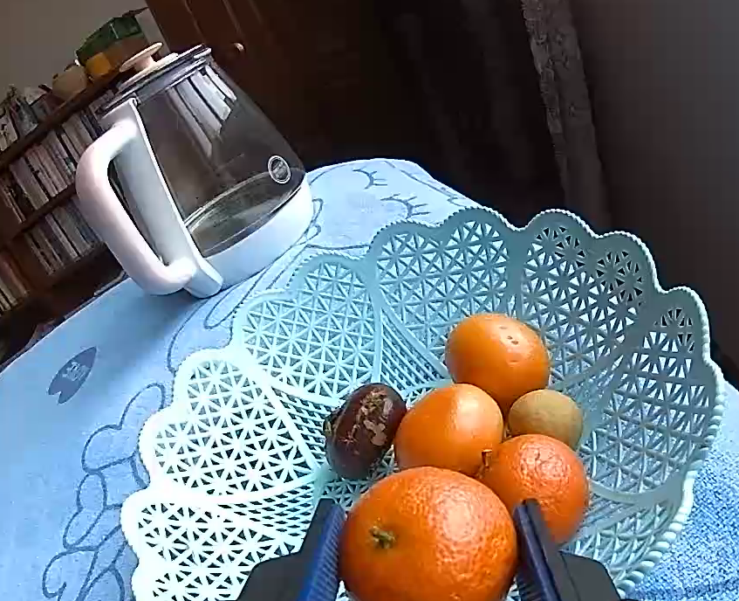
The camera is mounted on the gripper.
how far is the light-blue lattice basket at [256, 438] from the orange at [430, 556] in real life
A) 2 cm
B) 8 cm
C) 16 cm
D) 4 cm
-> C
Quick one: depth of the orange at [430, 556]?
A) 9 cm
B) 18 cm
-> A
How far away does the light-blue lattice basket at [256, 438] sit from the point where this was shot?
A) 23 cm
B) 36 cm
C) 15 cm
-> A
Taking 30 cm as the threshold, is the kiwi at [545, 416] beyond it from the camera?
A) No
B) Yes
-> A
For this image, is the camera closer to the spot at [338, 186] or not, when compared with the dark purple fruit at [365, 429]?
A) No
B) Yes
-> A
